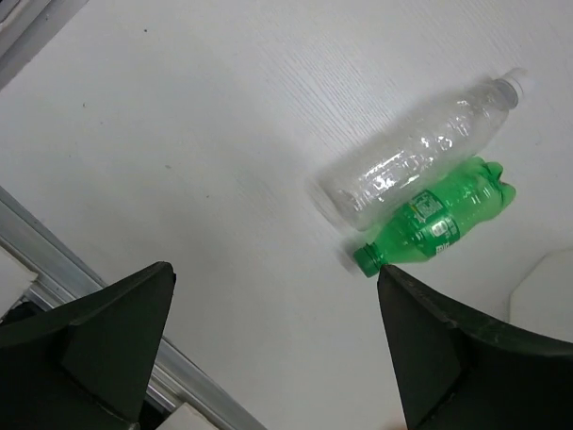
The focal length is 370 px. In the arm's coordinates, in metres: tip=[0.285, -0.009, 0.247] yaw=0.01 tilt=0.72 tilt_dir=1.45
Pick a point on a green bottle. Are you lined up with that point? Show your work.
Green bottle: pixel (435, 217)
Where the gripper would land if lowered straight down: (256, 207)
Offset right in the image ≈ 0.161 m
Offset up in the image ≈ -0.004 m
Image right, in the arm's axes = (cos(yaw), sin(yaw)) = (cos(0.01), sin(0.01)) = (1.000, 0.010)
Image up, in the arm's axes = (-sin(yaw), cos(yaw)) = (-0.010, 1.000)
Move = offset right × image right + offset up × image up = 0.161 × (1.000, 0.010) + (-0.004) × (-0.010, 1.000) = (0.161, -0.002) m
New position = tip + move = (0.285, -0.009) + (0.161, -0.002) = (0.446, -0.011) m
Length of the move = √(0.161² + (-0.002)²) = 0.161 m
Lined up (within 0.02 m)? 0.161 ≥ 0.02, so no
